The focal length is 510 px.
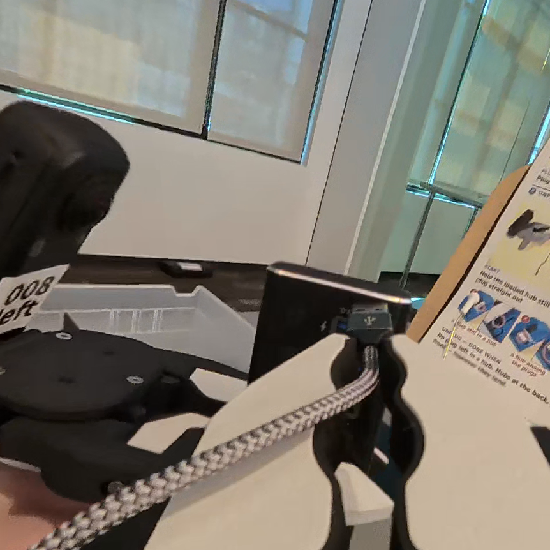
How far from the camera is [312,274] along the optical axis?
0.176 m

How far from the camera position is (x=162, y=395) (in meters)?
0.214

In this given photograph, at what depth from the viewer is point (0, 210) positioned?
17.6 centimetres

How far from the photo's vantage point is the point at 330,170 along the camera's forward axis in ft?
12.304

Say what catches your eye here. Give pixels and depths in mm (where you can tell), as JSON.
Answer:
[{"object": "USB plug", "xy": [367, 321], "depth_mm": 135}, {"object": "clear plastic bin", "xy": [134, 312]}, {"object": "hub", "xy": [294, 319], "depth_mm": 176}]

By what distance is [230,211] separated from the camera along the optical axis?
3.470 meters

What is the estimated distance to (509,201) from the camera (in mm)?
453

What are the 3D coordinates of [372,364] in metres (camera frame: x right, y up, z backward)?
(0.024, -0.022, -0.121)

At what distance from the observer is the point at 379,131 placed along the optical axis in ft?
11.209

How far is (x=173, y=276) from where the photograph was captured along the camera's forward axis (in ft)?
10.591
